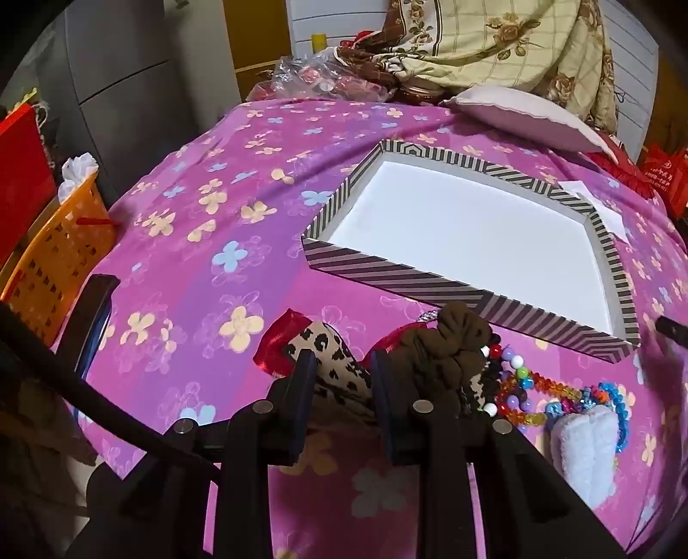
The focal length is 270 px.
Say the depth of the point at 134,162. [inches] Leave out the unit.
30.3
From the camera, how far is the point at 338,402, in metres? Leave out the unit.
0.126
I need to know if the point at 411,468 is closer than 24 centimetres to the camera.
yes
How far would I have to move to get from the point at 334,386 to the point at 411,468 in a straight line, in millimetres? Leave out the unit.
77
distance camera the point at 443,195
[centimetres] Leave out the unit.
29.4
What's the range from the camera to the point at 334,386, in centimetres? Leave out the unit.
13.6
